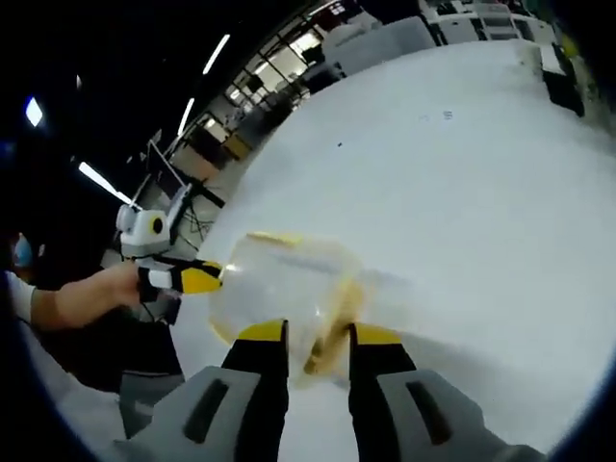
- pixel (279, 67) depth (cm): 400
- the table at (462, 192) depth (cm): 17
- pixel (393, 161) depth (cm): 25
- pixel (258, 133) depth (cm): 464
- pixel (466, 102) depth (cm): 21
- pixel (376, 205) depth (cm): 23
